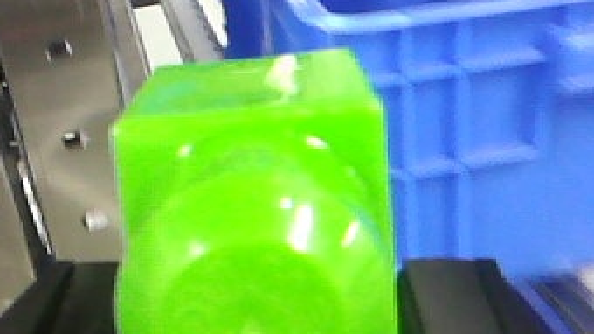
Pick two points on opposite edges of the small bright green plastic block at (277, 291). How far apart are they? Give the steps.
Actual span ~ 2.9 cm
Edges: (118, 300), (394, 286)
Span in pixels = sqrt((394 - 118)**2 + (300 - 286)**2) = 276 px
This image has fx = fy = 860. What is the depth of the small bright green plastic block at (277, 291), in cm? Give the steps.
Depth = focal length * actual span / span in pixels = 860 * 2.9 / 276 = 9.0 cm
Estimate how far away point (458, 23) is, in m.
0.37
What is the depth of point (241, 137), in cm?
9.9
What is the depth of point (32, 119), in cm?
38.8
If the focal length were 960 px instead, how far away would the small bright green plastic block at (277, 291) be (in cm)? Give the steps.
Depth = focal length * actual span / span in pixels = 960 * 2.9 / 276 = 10.1 cm
